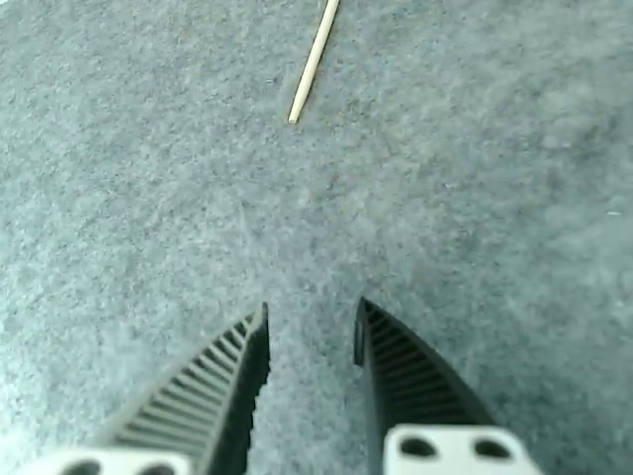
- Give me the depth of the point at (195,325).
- 16.5 centimetres
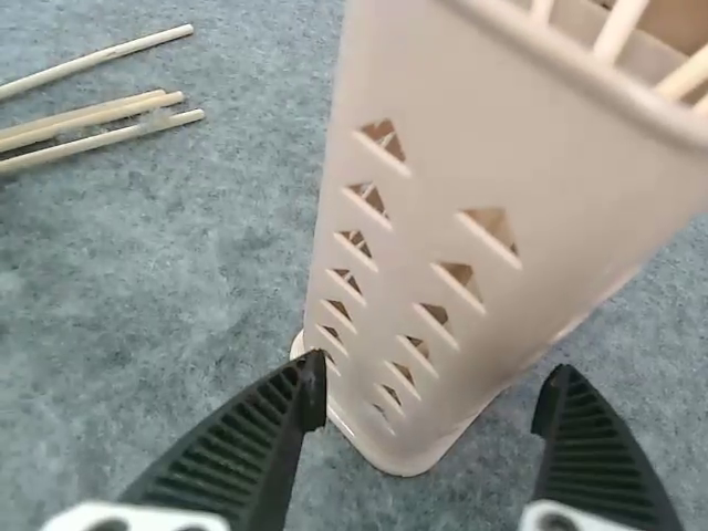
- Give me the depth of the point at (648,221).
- 7.2 centimetres
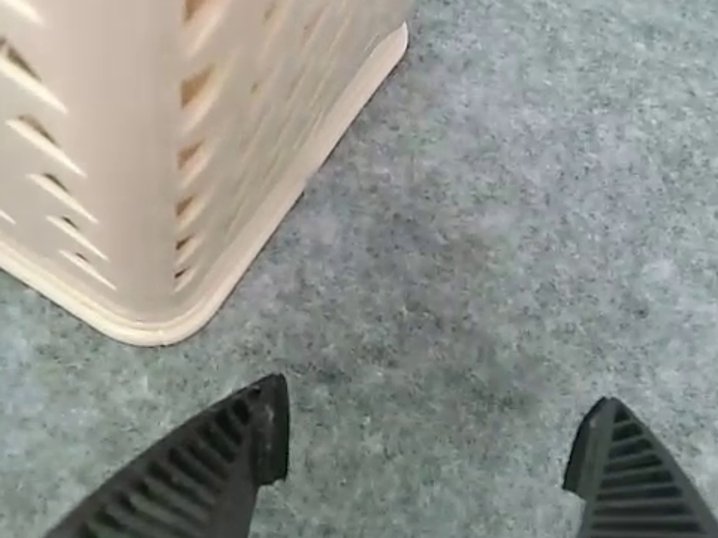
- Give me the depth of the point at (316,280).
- 16.8 centimetres
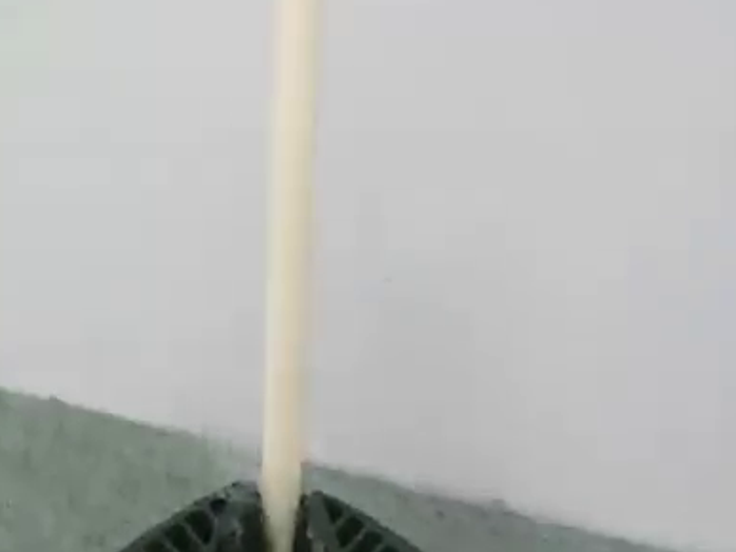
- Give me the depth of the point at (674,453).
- 51.1 centimetres
